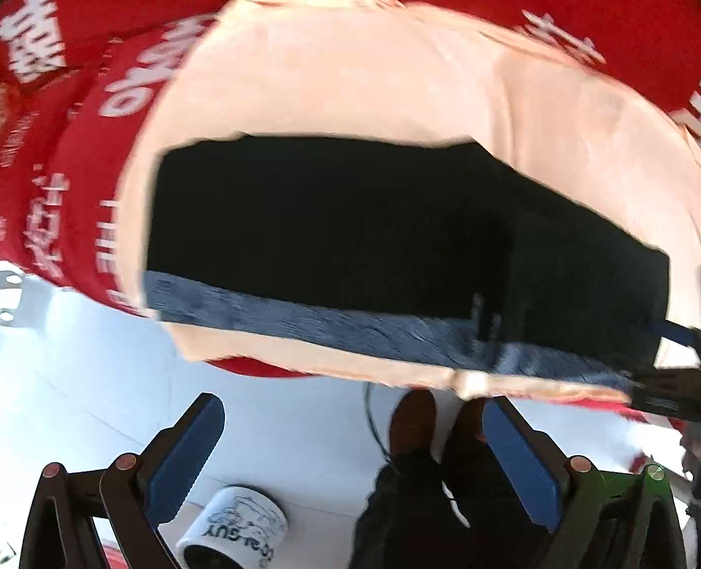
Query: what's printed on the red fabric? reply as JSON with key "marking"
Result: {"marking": "white lettering and characters"}
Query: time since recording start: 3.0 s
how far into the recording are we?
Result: We're 3.0 s into the recording.
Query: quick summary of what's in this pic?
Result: A black garment or cloth with a blue-grey band lies on a peach cloth over red printed fabric, with gripper jaws at the bottom and someone's legs and feet below.
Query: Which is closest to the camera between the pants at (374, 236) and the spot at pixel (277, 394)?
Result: The pants at (374, 236).
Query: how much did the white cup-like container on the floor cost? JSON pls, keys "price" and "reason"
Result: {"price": null, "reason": "can't tell the price from a photo"}
